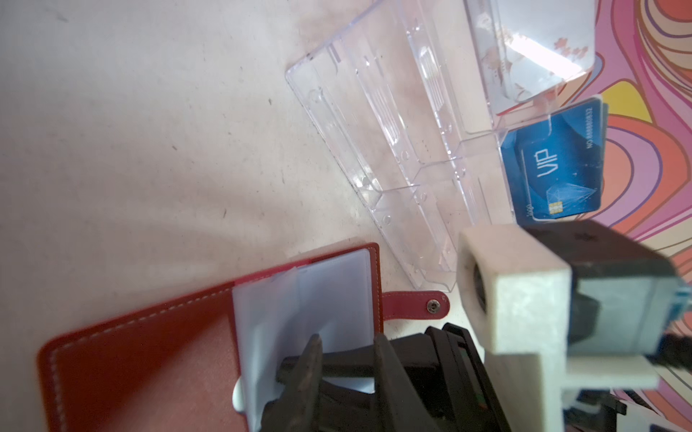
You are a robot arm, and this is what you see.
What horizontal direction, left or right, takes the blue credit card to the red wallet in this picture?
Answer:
left
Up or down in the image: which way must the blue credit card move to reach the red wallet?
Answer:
down
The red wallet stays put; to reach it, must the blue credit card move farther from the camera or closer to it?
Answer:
closer
